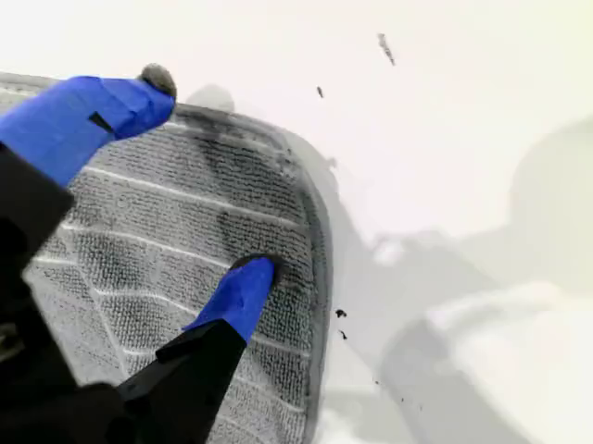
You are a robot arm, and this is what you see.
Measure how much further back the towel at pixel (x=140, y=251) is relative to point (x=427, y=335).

2.4 centimetres

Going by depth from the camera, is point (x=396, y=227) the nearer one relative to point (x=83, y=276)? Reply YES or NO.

YES

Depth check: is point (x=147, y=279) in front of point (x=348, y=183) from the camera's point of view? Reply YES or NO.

NO

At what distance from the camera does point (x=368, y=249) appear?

12.9 centimetres

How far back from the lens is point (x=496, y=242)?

11.4 centimetres

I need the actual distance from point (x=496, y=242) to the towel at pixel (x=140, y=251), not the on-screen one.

11.9 centimetres

